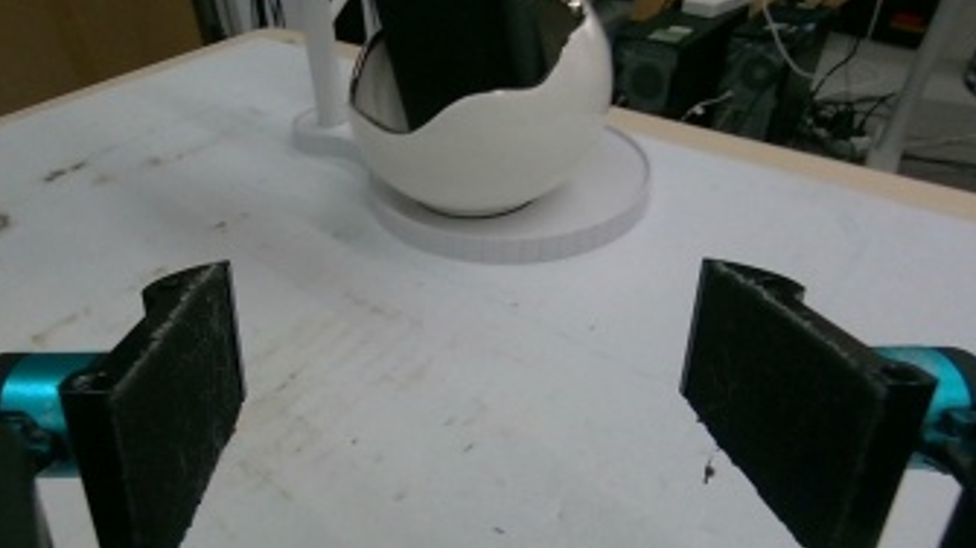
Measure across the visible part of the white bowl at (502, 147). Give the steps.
Real size ≈ 12.5 cm
Opposite edges: (360, 147), (611, 72)
Size in pixels = √((611 − 360)² + (147 − 72)²) = 262 px
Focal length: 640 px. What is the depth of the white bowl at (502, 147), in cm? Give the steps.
Depth = focal length × real size / size in pixels = 640 × 12.5 / 262 = 30.5 cm
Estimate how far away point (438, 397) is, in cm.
26.1
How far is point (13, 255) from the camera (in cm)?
37.3
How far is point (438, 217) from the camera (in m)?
0.34
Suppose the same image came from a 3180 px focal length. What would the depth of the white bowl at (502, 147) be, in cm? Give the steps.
Depth = focal length × real size / size in pixels = 3180 × 12.5 / 262 = 151.7 cm
